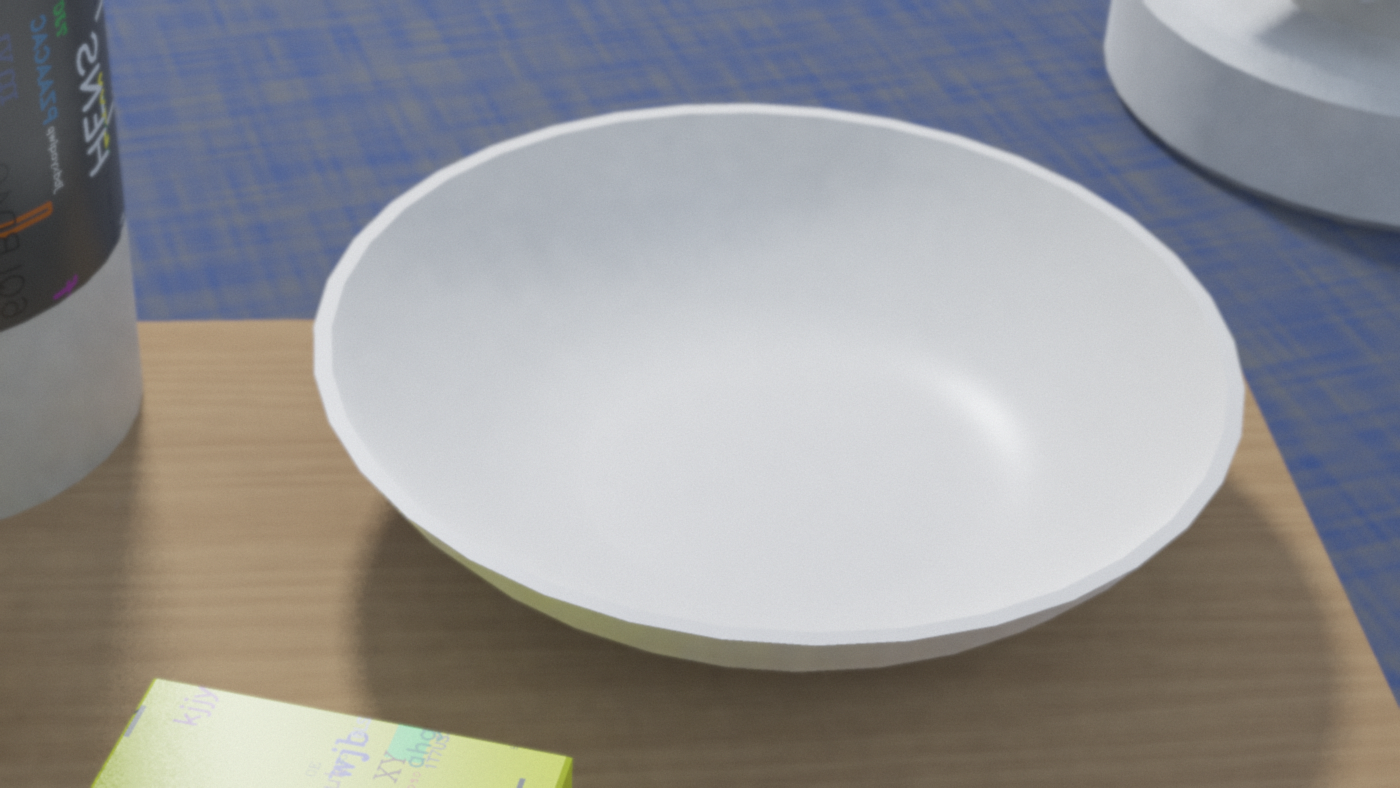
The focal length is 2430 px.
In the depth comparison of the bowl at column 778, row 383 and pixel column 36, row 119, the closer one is pixel column 36, row 119.
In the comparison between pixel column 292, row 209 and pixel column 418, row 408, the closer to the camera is pixel column 418, row 408.
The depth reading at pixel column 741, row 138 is 20.0 in.
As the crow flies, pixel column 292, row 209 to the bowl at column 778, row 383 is 4.9 in.
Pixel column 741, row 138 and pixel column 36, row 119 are 6.1 in apart.
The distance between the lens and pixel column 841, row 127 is 20.0 in.
